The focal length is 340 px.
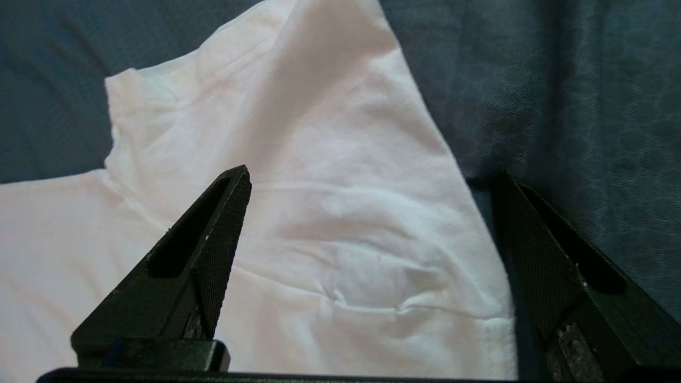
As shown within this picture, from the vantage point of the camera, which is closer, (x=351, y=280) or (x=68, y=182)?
(x=351, y=280)

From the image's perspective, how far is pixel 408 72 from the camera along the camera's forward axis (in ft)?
0.49

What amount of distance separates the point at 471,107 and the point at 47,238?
347 mm

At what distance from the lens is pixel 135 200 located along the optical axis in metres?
0.23

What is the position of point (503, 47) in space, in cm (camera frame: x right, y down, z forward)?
(6.3, -5.6, 13.1)

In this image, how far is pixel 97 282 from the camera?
0.812 feet

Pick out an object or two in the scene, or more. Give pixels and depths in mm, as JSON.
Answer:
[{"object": "garment", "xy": [330, 213], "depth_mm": 155}]

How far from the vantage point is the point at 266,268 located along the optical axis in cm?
17.1

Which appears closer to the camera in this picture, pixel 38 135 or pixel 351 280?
pixel 351 280

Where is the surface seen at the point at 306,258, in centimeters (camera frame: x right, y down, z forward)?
(-1.7, 3.0, 15.9)

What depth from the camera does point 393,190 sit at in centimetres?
14.3

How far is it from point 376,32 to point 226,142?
9.6 centimetres

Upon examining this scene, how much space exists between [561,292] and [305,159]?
0.382ft

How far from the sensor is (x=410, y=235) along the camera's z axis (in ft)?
0.45

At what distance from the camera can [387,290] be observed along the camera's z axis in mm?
137

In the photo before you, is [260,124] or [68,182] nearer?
[260,124]

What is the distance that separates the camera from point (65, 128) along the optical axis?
28.8 centimetres

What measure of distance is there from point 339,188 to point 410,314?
6.1 centimetres
